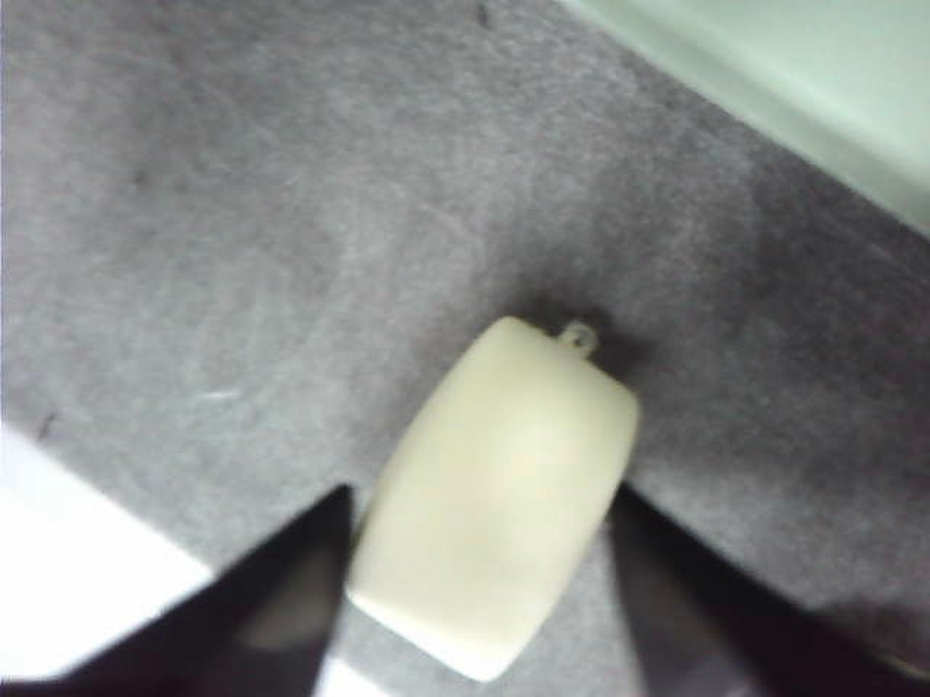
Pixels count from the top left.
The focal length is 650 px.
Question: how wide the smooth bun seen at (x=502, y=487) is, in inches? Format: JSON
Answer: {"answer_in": 1.5}

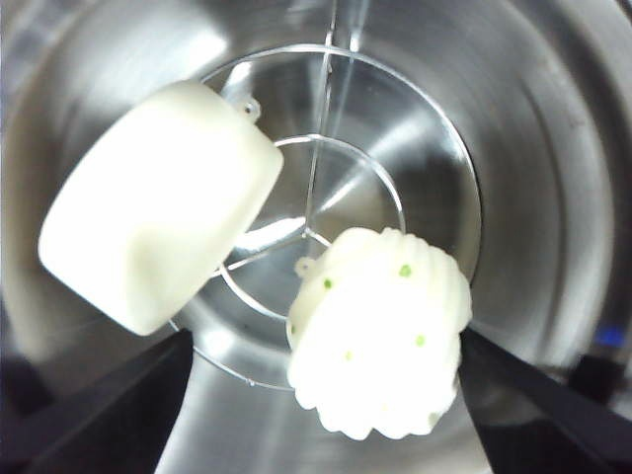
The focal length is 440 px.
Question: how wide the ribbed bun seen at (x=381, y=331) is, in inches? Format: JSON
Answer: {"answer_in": 1.8}

